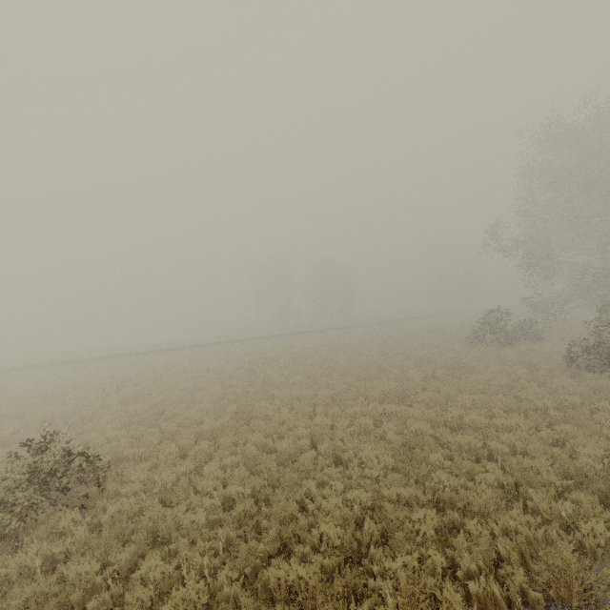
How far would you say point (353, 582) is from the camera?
185 inches

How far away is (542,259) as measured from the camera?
2500 cm

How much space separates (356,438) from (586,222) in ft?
81.2

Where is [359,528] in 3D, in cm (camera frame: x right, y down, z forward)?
(116, 472, 644)

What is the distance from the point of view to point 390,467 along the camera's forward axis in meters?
7.96

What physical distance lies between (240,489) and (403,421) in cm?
645

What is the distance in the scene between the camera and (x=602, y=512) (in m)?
5.95

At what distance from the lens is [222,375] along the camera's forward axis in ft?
66.1

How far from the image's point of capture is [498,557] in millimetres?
5418

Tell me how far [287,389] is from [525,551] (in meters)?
11.2

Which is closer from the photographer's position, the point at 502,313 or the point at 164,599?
the point at 164,599

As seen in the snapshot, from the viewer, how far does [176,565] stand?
19.2 ft

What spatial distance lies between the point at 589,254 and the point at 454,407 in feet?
81.7

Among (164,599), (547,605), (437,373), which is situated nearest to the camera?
(547,605)

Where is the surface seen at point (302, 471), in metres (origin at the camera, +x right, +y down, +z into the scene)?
(-0.07, 4.58, 8.39)

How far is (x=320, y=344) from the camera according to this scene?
30.9 m

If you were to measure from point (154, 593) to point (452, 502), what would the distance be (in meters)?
5.89

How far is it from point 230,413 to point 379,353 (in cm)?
1372

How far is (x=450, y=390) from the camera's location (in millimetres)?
13008

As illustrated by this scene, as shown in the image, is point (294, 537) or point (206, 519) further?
point (206, 519)

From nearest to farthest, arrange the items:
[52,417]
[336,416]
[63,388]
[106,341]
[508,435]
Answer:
[508,435] → [336,416] → [52,417] → [63,388] → [106,341]

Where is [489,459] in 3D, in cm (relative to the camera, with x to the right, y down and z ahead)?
(522, 438, 863)

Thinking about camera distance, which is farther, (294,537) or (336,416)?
(336,416)
